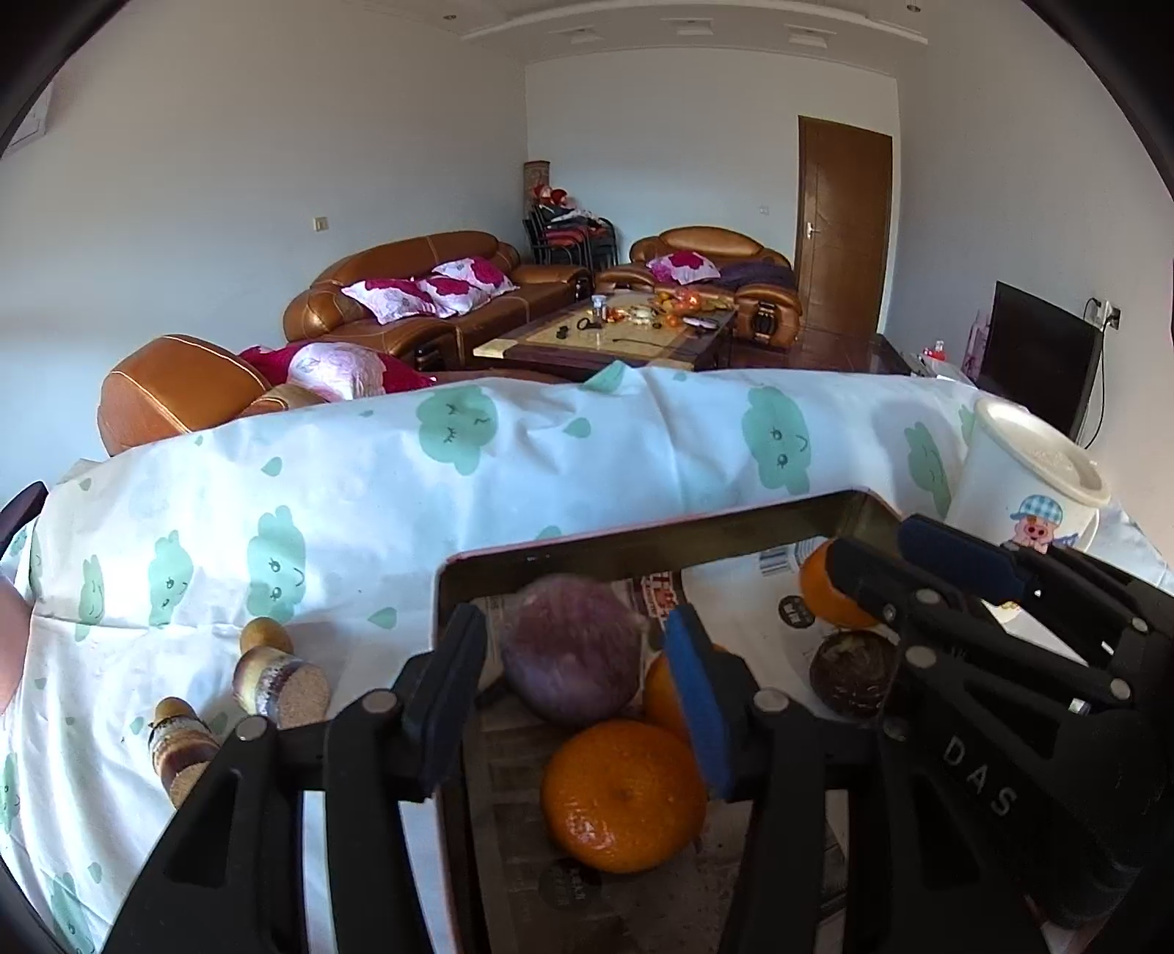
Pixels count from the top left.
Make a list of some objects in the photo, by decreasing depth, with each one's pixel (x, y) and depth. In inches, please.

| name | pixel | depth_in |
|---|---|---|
| brown wooden door | [842, 236] | 117.1 |
| pink floral pillow | [684, 268] | 116.3 |
| brown leather sofa | [770, 315] | 107.7 |
| pink floral pillow | [478, 271] | 103.9 |
| pink floral pillow | [454, 296] | 89.8 |
| pink floral pillow | [389, 300] | 77.8 |
| brown leather sofa | [321, 312] | 75.6 |
| wooden coffee table | [554, 344] | 60.8 |
| pink floral pillow | [334, 371] | 42.7 |
| rectangular metal tray | [684, 543] | 7.2 |
| purple onion | [571, 649] | 4.9 |

